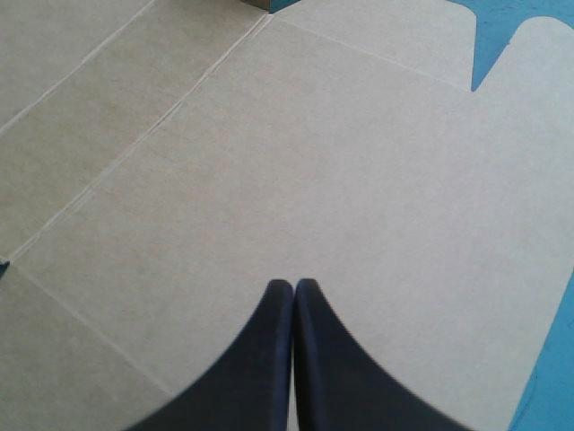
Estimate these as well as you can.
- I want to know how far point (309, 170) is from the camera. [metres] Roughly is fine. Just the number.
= 0.30
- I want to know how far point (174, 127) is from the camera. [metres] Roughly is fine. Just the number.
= 0.33
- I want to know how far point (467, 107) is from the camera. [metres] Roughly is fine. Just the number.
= 0.33
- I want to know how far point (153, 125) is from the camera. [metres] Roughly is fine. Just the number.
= 0.33
